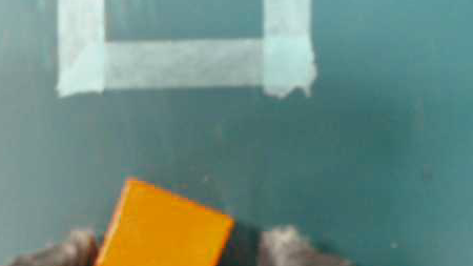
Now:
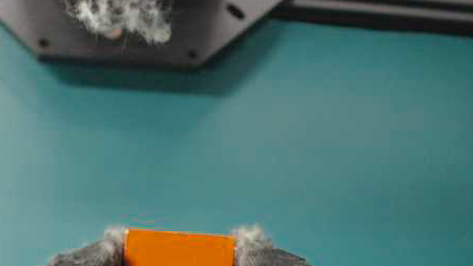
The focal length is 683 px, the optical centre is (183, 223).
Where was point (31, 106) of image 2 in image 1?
out of view
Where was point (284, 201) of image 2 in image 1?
out of view
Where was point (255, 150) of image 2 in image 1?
out of view
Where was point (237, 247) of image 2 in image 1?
moved
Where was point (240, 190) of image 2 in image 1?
out of view
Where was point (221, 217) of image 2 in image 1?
out of view
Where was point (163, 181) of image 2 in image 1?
out of view
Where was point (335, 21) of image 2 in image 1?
out of view
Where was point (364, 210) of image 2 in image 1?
out of view
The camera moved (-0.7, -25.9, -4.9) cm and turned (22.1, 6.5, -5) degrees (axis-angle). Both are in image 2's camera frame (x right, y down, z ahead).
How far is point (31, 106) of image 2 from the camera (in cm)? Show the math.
In image 1: out of view, so can't triangulate
Estimated depth ≈ 35.0 cm
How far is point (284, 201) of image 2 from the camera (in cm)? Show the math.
In image 1: out of view, so can't triangulate
Estimated depth ≈ 34.6 cm
